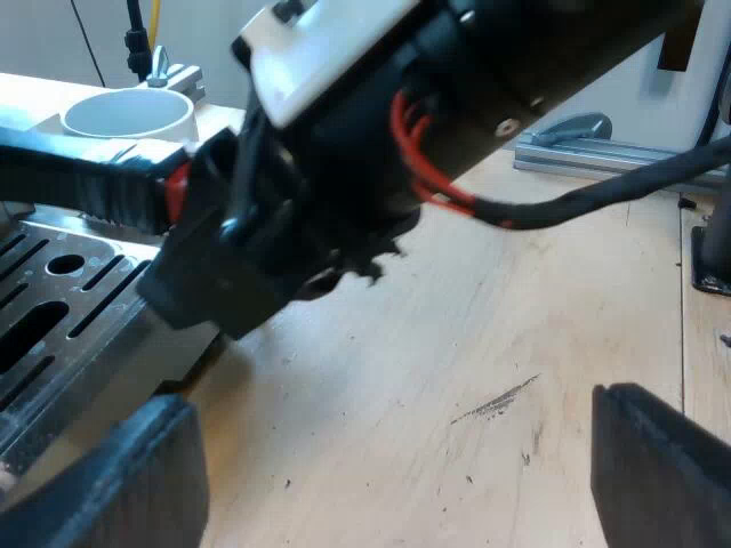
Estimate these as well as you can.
Measured from the camera, the farther of point (131,508) and point (620,378) is point (620,378).
A straight line from point (142,216) to point (540,315) would be 26.7 centimetres long.
Point (399,373) lies at a distance from point (131,508) of about 30.1 centimetres.
Looking through the camera, point (438,354) is about 40.0 centimetres away.
Of point (540,315) and point (142,216), nearest the camera position is point (142,216).
The distance between the lens and point (399,373) is 38.7 centimetres.
Judging by eye, point (450,477) is 33.0 centimetres from the camera.
